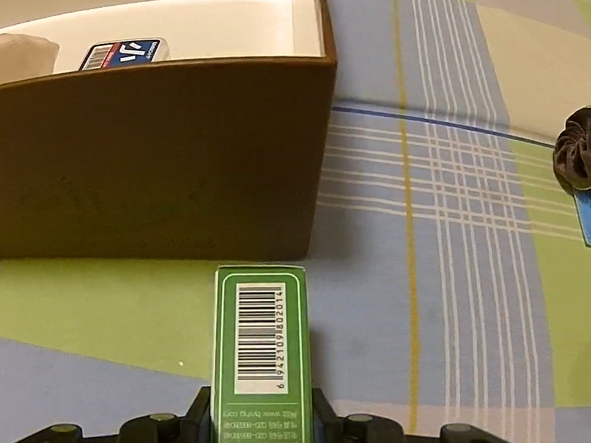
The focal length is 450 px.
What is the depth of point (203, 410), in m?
0.12
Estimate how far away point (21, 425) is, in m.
0.18
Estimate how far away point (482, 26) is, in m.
0.29
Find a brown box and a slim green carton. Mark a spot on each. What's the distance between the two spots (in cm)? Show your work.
Brown box: pixel (190, 155), depth ≈ 13.9 cm
Slim green carton: pixel (260, 367), depth ≈ 12.8 cm
Offset across the image ≈ 6.9 cm
Depth offset = 13.9 - 12.8 = 1.1 cm
Distance = sqrt(offset across the image^2 + depth offset^2) = sqrt(6.9^2 + 1.1^2) = 7.0 cm
